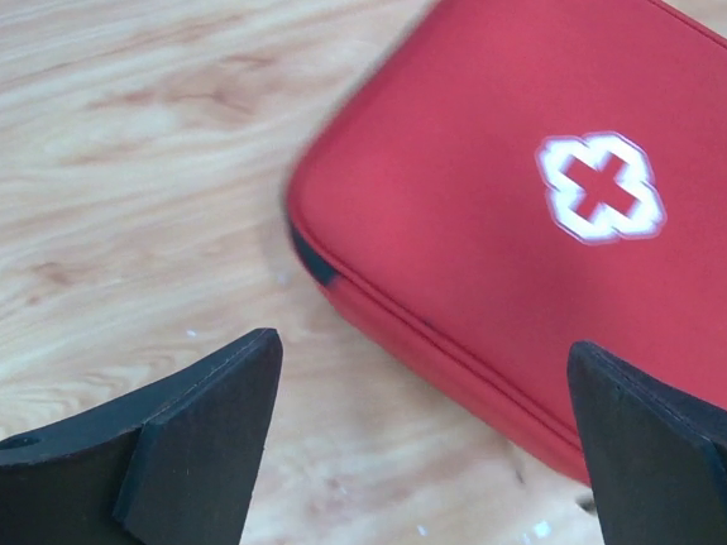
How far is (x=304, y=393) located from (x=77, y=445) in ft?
0.872

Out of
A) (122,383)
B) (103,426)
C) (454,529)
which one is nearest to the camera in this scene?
(103,426)

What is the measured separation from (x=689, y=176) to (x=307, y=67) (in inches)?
10.36

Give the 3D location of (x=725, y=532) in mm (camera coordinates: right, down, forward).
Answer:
(47, 34, 65)

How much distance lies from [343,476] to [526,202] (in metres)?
0.190

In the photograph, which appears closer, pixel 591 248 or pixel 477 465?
pixel 591 248

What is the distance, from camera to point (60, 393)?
348 mm

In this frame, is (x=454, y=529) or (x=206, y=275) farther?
(x=206, y=275)

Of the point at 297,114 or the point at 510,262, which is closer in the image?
the point at 510,262

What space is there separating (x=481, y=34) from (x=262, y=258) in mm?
188

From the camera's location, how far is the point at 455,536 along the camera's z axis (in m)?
0.309

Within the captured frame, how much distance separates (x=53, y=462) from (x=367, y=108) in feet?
0.775

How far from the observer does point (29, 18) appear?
420mm

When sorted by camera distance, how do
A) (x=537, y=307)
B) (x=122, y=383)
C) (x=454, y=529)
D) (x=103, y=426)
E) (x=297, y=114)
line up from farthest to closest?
1. (x=297, y=114)
2. (x=122, y=383)
3. (x=454, y=529)
4. (x=537, y=307)
5. (x=103, y=426)

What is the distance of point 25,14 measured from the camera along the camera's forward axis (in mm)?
422

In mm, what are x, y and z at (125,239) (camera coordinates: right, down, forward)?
(-152, -21, 371)

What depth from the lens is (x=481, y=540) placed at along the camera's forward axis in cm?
30.7

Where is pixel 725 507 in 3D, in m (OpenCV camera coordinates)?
(0.047, 0.031, 0.065)

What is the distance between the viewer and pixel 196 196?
37.6 cm

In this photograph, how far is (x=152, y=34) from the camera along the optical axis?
0.410m

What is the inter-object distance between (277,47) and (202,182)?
113 mm

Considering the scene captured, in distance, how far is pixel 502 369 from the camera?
9.40 inches

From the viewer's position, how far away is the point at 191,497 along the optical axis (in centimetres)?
9.9
